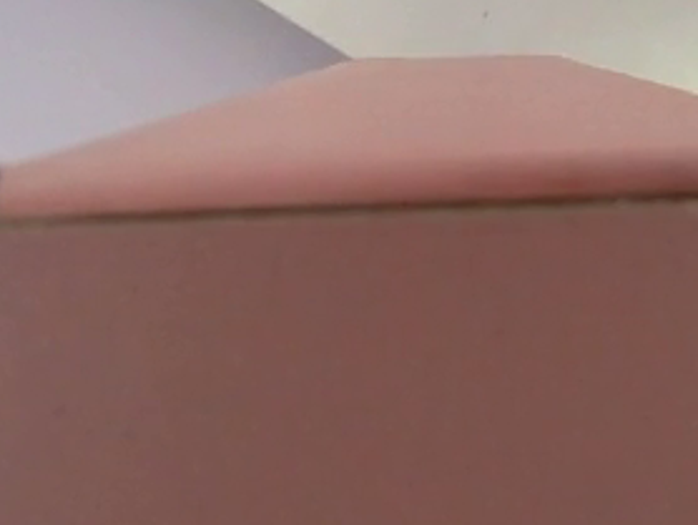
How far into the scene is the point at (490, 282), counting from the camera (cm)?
4.6
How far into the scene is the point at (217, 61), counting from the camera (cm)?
70.3
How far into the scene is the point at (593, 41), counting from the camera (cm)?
31.2
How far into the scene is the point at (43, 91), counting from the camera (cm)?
69.9
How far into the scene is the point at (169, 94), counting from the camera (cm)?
70.1
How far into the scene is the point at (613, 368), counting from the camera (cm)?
4.6
